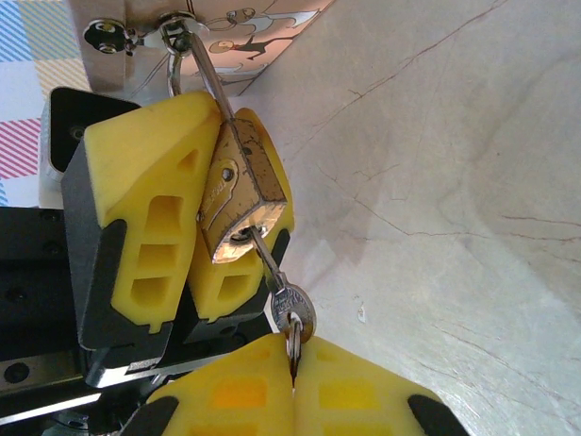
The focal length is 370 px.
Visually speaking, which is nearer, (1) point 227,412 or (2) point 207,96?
(1) point 227,412

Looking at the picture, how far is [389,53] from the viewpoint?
0.375 feet

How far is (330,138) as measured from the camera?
15.5cm

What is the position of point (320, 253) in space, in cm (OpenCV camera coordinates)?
(1.5, 1.8, 18.8)

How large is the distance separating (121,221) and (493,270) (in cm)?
9.6

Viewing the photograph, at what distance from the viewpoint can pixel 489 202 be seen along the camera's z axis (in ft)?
0.31

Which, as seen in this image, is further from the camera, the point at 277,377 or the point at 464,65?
the point at 464,65

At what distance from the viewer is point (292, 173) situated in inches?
7.63

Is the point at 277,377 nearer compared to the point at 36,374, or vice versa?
the point at 277,377

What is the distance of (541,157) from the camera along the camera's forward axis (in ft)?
0.27

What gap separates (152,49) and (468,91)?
0.342 feet

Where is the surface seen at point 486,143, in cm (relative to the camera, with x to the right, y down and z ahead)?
(4.9, -1.8, 9.2)

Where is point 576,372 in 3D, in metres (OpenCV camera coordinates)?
(0.065, 0.035, 0.085)

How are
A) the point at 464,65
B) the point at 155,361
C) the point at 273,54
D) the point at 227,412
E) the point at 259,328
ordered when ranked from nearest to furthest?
the point at 227,412
the point at 464,65
the point at 155,361
the point at 259,328
the point at 273,54

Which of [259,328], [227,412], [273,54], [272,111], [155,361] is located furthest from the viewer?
[272,111]

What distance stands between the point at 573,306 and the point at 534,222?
0.02 m

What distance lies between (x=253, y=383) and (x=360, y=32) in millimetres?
112

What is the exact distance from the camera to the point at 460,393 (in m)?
0.12

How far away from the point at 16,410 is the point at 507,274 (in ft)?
0.46

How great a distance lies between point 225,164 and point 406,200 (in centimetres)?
6.2

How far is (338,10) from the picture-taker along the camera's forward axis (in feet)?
0.43

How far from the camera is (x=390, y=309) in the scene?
0.14 metres

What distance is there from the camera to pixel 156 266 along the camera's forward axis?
100 mm
